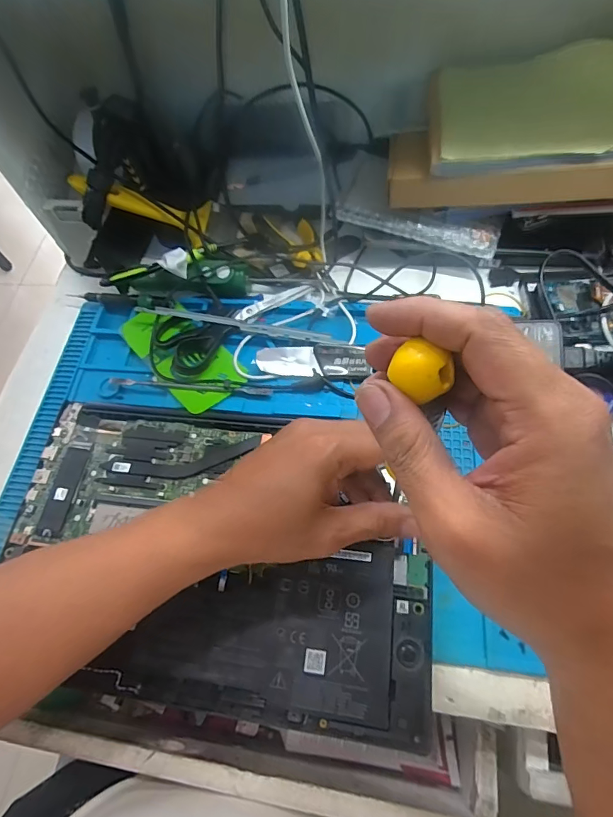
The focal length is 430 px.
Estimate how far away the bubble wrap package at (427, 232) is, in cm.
44.5
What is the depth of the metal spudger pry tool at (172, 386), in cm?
42.4
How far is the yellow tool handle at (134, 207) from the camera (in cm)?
45.8
